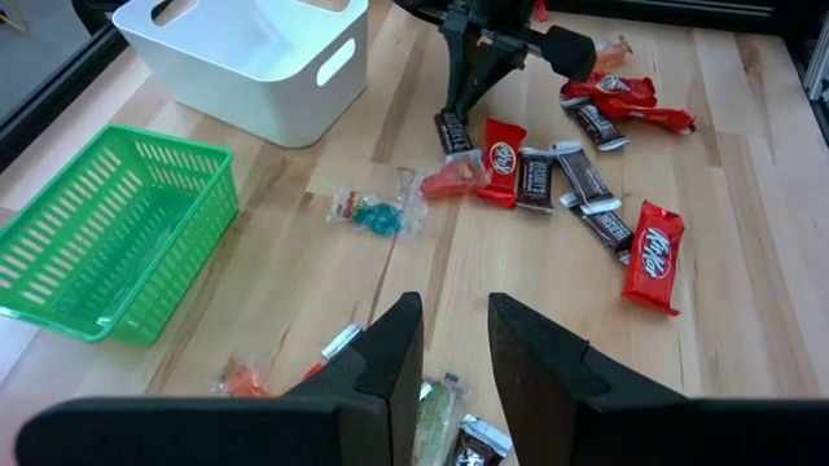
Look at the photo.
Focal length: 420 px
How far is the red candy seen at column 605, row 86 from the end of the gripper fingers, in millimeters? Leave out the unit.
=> 377
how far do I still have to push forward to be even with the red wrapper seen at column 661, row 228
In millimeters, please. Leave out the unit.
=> 203
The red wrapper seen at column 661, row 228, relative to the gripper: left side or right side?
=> right
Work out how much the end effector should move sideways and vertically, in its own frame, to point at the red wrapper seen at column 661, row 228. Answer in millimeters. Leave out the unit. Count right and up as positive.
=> [173, -46]
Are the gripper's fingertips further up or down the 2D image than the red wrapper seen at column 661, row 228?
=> down
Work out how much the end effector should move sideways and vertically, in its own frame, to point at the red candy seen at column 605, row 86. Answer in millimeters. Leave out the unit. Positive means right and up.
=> [169, 55]
